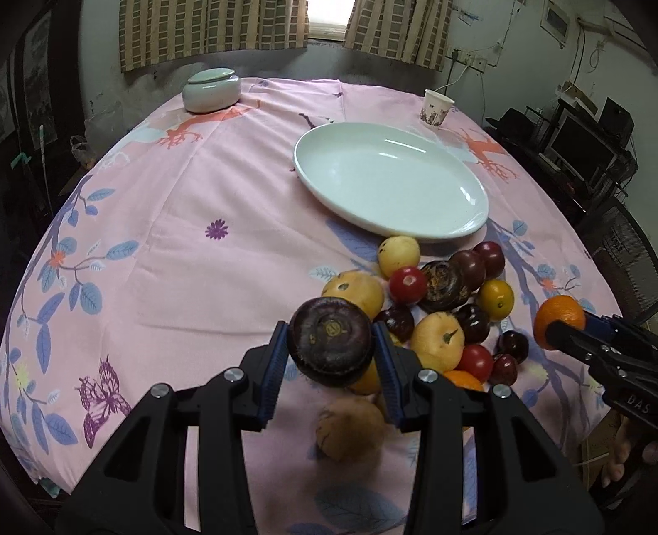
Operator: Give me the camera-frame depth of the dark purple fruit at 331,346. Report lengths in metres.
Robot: 0.105 m
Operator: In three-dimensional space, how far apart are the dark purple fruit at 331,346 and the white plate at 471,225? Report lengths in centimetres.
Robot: 22.5 cm
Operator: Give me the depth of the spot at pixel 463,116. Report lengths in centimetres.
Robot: 60.2 cm
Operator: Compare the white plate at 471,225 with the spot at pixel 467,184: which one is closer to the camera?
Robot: the white plate at 471,225
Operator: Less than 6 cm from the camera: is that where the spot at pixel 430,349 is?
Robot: nope
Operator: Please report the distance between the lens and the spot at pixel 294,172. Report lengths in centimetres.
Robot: 30.6 cm
